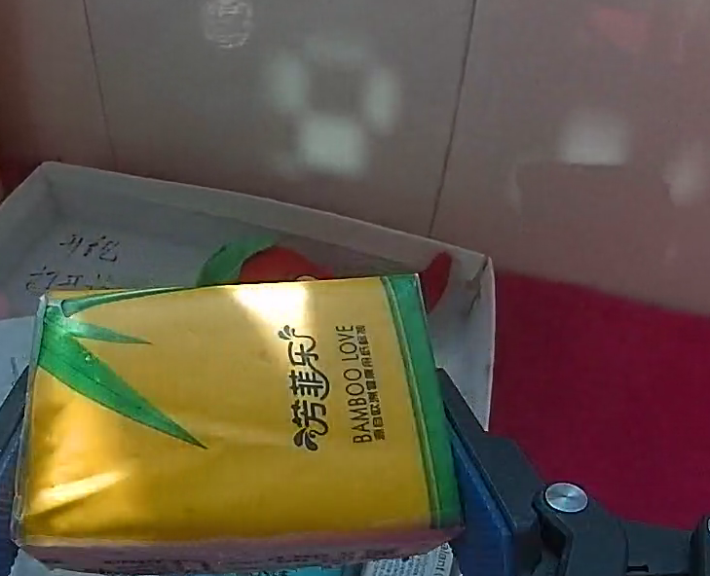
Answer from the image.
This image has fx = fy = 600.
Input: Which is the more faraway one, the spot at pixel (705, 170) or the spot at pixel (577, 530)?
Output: spot at pixel (705, 170)
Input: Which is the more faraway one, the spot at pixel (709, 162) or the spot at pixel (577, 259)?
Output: spot at pixel (577, 259)
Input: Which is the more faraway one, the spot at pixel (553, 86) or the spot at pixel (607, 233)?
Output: spot at pixel (607, 233)
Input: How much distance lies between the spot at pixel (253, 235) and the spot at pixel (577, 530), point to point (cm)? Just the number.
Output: 23.6
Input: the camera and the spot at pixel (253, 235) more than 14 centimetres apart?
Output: Yes.
